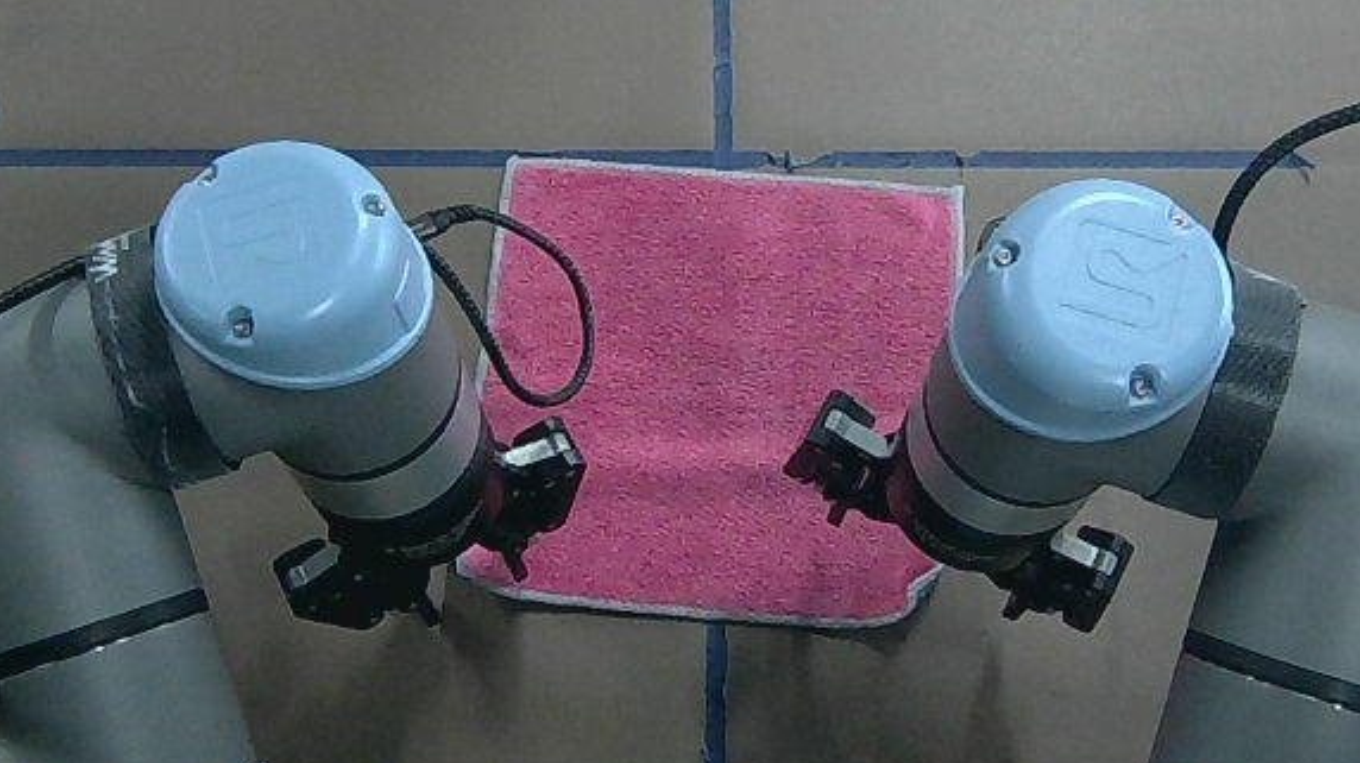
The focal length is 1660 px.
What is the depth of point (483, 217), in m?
0.883
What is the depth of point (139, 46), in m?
0.919
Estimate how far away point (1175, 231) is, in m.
0.487
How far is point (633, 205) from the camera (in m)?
0.884
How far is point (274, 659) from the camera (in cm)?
79.9
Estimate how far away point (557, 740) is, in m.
0.789
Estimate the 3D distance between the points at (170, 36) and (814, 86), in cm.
35.8
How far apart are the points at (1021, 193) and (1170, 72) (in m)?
0.117
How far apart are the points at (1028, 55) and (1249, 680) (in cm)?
50.1
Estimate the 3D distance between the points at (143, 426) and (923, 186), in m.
0.484
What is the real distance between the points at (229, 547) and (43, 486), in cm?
32.5
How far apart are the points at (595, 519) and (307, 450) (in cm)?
27.2
